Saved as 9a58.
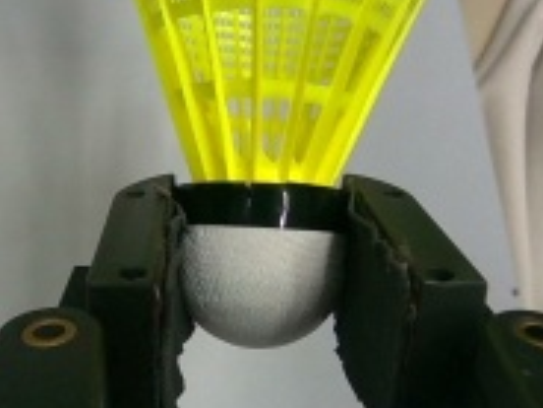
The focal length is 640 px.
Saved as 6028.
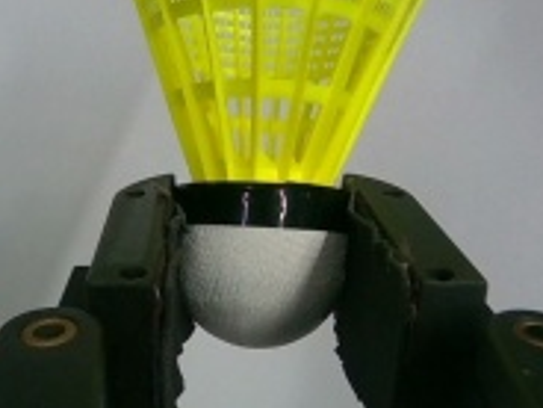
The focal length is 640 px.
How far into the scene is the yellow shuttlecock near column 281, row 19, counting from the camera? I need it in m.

0.091 m

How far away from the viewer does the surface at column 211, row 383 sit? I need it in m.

0.237 m

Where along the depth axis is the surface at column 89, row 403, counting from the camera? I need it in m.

0.060 m

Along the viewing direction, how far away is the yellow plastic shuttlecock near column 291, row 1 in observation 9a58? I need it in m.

0.090 m

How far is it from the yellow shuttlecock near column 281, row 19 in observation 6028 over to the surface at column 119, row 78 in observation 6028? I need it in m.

0.196 m

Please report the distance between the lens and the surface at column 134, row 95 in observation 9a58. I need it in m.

0.204 m

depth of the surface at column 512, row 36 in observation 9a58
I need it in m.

0.303 m

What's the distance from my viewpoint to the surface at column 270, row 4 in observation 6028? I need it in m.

0.091 m

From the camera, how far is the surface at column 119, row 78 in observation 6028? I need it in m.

0.273 m

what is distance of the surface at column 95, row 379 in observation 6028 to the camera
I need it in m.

0.064 m

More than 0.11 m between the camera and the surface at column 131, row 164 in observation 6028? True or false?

True

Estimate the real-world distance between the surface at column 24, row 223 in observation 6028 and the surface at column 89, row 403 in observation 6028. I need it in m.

0.196 m

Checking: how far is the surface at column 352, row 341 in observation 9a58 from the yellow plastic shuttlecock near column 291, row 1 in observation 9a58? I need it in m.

0.050 m

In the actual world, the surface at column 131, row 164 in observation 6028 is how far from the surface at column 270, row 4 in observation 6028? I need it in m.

0.179 m

